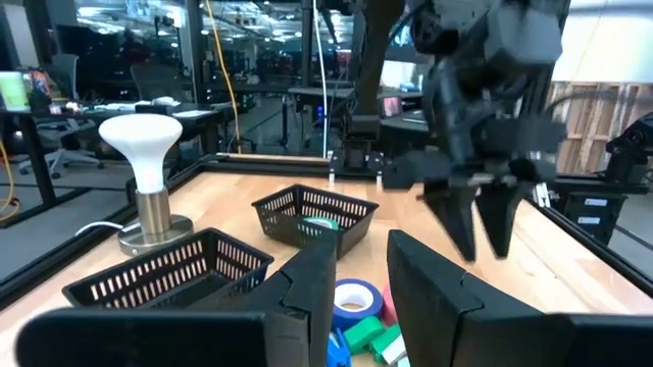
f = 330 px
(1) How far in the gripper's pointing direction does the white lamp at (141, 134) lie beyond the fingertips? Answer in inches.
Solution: 11.9 inches from the fingertips.
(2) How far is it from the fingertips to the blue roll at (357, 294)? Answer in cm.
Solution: Roughly 26.1 centimetres.
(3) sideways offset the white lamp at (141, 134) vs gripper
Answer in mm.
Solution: I'd say 241 millimetres to the left.
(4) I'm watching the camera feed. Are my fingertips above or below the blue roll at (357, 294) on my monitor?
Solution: In the picture, the fingertips are above the blue roll at (357, 294).
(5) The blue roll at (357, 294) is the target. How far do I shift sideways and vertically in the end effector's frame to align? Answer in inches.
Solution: Move the gripper 0.8 inches to the right and 6.8 inches down.
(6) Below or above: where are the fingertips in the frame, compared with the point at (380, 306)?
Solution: The fingertips appear above the point at (380, 306) in the frame.
